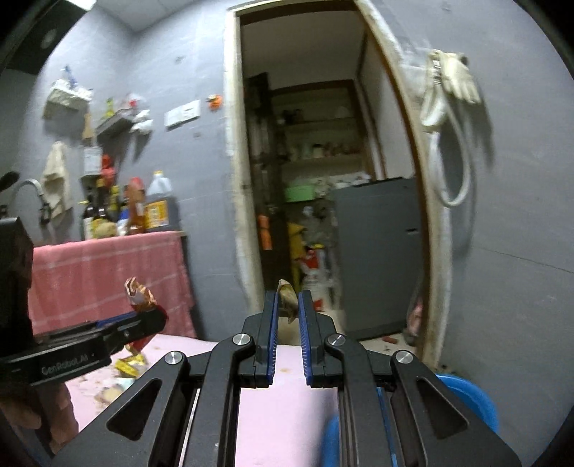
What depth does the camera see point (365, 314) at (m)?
1.084 meters
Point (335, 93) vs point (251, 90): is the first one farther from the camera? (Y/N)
Y
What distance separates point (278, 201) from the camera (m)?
1.584 meters
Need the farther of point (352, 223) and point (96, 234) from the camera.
Point (352, 223)
